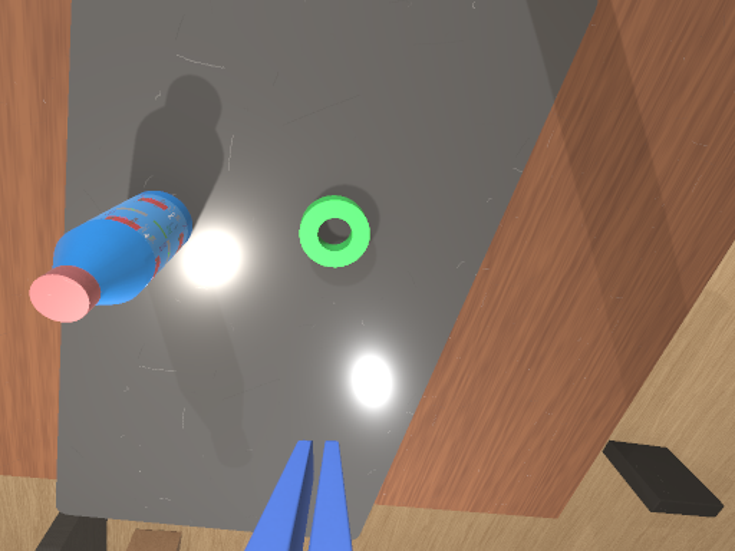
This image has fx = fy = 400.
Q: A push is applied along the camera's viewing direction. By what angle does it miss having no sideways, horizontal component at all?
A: 25°
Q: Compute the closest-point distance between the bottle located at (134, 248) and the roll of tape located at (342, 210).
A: 9.7 cm
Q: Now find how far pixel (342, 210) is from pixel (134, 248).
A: 16.6 cm
